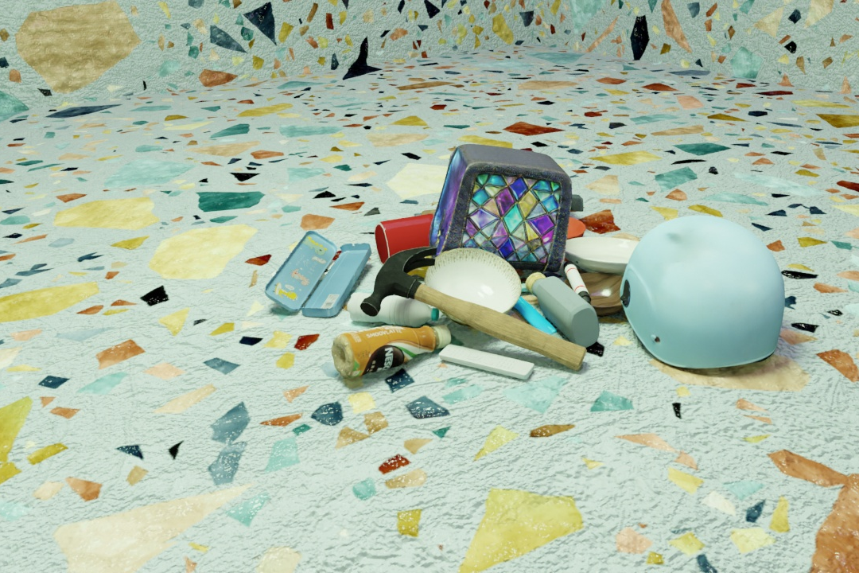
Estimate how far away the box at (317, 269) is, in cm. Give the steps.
Opposite edges: (357, 244), (311, 317)
Real span across the view ≈ 14.3 cm
Span in the image = sqrt((357 - 311)^2 + (317 - 244)^2) = 86 px
Focal length ≈ 730 px
Distance from the camera = focal length * real span / span in the image = 730 * 14.3 / 86 = 121.4 cm
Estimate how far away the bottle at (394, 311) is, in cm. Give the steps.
Opposite edges: (346, 307), (441, 314)
Real span across the view ≈ 14.4 cm
Span in the image = sqrt((441 - 346)^2 + (314 - 307)^2) = 95 px
Distance from the camera = focal length * real span / span in the image = 730 * 14.4 / 95 = 110.7 cm
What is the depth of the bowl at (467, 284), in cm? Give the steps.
Opposite edges: (428, 267), (520, 296)
Real span across the view ≈ 14.4 cm
Span in the image = sqrt((520 - 428)^2 + (296 - 267)^2) = 96 px
Distance from the camera = focal length * real span / span in the image = 730 * 14.4 / 96 = 109.5 cm
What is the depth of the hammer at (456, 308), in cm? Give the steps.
Opposite edges: (366, 297), (584, 356)
Real span across the view ≈ 31.2 cm
Span in the image = sqrt((584 - 366)^2 + (356 - 297)^2) = 226 px
Distance from the camera = focal length * real span / span in the image = 730 * 31.2 / 226 = 100.8 cm
